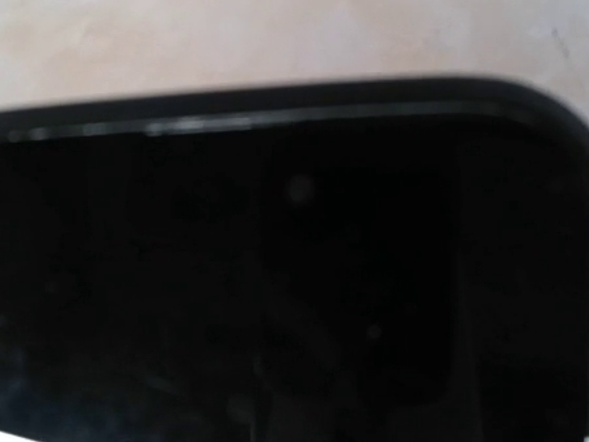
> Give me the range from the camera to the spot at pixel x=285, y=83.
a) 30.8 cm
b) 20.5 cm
b
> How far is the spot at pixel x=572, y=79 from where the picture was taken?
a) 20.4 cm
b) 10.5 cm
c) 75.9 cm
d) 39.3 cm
a
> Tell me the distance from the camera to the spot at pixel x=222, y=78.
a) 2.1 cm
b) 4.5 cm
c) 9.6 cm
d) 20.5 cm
d
